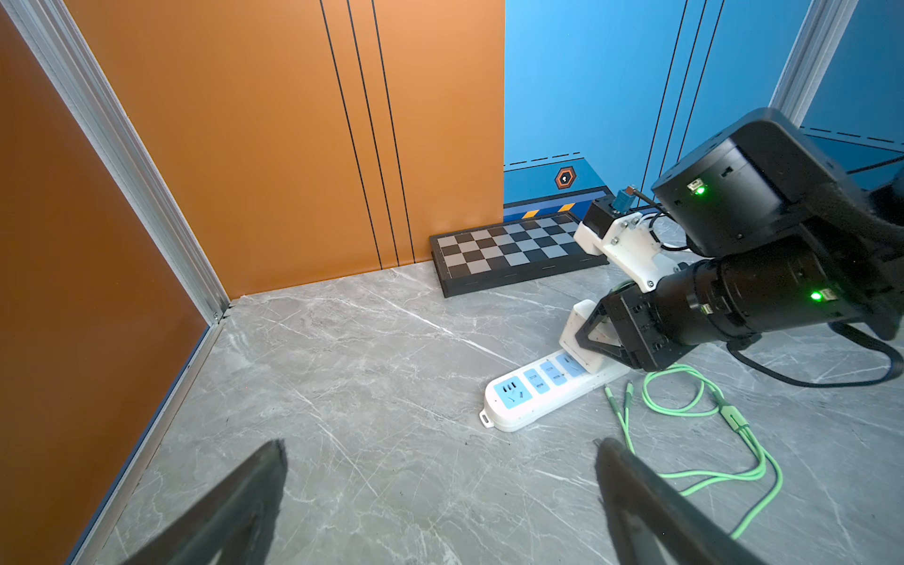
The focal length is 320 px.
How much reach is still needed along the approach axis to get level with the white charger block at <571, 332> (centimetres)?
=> 24.2 centimetres
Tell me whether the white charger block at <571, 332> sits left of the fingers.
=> no
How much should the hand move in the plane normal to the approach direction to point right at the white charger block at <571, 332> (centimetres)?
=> right by 15.1 centimetres / down by 13.3 centimetres
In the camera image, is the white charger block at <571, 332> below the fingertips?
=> no
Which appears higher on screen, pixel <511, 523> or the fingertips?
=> the fingertips
